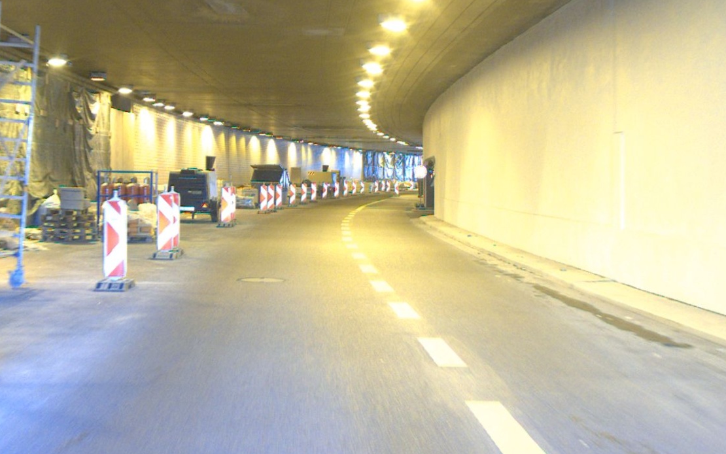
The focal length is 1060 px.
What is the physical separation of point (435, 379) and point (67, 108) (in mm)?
24410

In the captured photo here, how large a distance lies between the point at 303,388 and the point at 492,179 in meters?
18.9

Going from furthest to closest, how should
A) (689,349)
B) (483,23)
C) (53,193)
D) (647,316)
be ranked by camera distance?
(53,193), (483,23), (647,316), (689,349)

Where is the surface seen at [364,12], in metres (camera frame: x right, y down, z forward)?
(0.03, -3.77, 19.34)

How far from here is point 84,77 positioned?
32.3 m

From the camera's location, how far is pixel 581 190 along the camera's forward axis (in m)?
17.8

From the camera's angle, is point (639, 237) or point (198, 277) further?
point (198, 277)

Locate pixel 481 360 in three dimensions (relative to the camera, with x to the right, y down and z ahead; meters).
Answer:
(1.01, 1.09, 9.26)

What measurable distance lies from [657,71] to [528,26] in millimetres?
7486

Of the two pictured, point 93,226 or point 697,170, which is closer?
point 697,170

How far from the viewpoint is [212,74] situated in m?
31.6

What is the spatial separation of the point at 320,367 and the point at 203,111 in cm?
4216

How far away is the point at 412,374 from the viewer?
8.56 metres

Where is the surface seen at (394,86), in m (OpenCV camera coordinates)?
(1.03, -4.46, 35.23)

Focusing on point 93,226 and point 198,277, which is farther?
point 93,226

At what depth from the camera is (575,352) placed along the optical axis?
980 cm

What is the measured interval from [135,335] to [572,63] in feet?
35.0

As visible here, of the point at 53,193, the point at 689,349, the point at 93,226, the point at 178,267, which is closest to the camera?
the point at 689,349

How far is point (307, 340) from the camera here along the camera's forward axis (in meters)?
10.2

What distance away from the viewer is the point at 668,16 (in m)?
13.6

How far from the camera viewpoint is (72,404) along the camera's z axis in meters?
7.03

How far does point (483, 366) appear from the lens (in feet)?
29.5

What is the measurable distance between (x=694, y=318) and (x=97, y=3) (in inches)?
465
